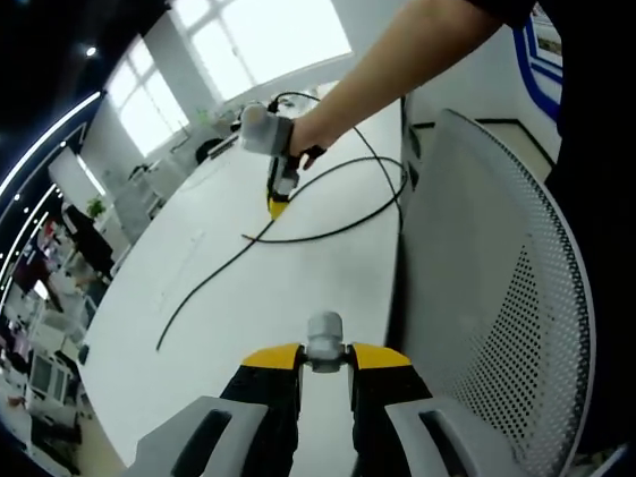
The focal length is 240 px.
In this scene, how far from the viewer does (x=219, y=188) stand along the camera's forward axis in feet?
2.91

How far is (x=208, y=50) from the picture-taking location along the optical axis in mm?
1895

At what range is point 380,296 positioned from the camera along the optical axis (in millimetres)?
345

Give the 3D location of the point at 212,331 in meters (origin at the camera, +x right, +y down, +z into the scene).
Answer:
(-0.210, 0.184, 0.418)

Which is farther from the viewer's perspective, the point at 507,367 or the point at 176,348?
the point at 176,348

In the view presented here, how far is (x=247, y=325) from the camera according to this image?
40.0cm

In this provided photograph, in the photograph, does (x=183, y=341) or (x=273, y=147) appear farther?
(x=183, y=341)

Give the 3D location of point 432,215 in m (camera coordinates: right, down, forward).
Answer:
(0.147, -0.029, 0.282)

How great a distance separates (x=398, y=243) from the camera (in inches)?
15.78

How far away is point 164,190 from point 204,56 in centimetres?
194.1

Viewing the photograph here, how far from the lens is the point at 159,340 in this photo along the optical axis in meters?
0.45

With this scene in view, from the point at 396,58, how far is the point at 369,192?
1.060 feet

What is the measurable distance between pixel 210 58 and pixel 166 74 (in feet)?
2.67

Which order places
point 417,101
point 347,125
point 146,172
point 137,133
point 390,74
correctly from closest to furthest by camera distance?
point 390,74, point 347,125, point 417,101, point 146,172, point 137,133

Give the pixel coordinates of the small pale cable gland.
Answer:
(323, 340)

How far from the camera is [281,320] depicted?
1.256ft

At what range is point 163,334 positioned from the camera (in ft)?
1.51

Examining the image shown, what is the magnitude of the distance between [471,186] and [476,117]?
242.1 cm
